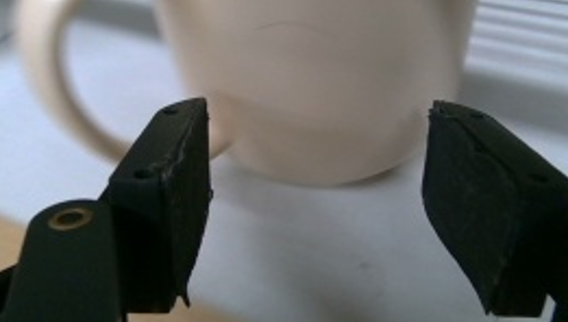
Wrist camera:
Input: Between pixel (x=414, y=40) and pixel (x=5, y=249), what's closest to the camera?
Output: pixel (x=414, y=40)
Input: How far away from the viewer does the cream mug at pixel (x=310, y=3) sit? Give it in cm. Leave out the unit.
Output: 8.7
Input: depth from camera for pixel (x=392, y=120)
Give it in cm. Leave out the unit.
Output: 10.1
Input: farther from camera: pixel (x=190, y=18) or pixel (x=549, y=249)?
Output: pixel (x=190, y=18)
